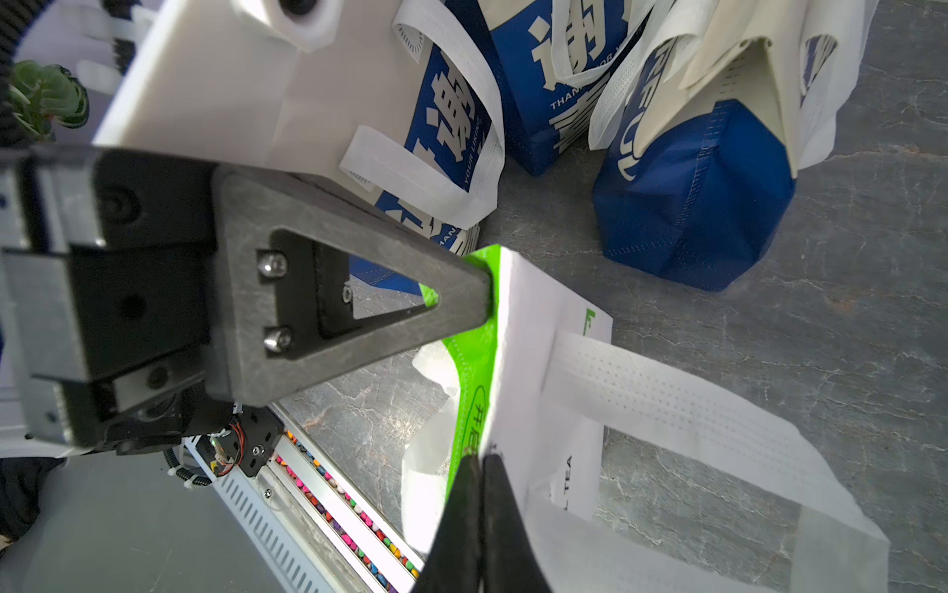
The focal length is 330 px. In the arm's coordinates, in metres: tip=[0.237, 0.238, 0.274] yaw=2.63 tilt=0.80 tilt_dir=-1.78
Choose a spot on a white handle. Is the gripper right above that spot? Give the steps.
White handle: pixel (376, 157)
Spot straight below the gripper: (554, 419)
Error right in the image: about -0.073 m
Error up in the image: about 0.142 m
Image right, in the arm's axes = (cos(yaw), sin(yaw)) = (cos(2.63), sin(2.63)) = (-0.872, 0.490)
Image up, in the arm's axes = (-sin(yaw), cos(yaw)) = (-0.490, -0.872)
Move = error right * image right + error up * image up = -0.073 * (-0.872, 0.490) + 0.142 * (-0.490, -0.872) = (-0.006, -0.160) m
Goal = tip + move = (0.237, 0.238) + (-0.006, -0.160) = (0.231, 0.078) m
Length of the move = sqrt((-0.006)^2 + (-0.160)^2) = 0.160 m
Lined up (within 0.02 m)? 0.160 >= 0.02, so no
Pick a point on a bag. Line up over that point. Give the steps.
Bag: pixel (716, 141)
Spot straight below the gripper: (554, 419)
Error right in the image: about 0.117 m
Error up in the image: about 0.161 m
Image right, in the arm's axes = (cos(yaw), sin(yaw)) = (cos(2.63), sin(2.63)) = (-0.872, 0.490)
Image up, in the arm's axes = (-sin(yaw), cos(yaw)) = (-0.490, -0.872)
Move = error right * image right + error up * image up = 0.117 * (-0.872, 0.490) + 0.161 * (-0.490, -0.872) = (-0.181, -0.083) m
Goal = tip + move = (0.237, 0.238) + (-0.181, -0.083) = (0.056, 0.155) m
Length of the move = sqrt((-0.181)^2 + (-0.083)^2) = 0.199 m
Lined up already (within 0.02 m)? 0.199 >= 0.02, so no
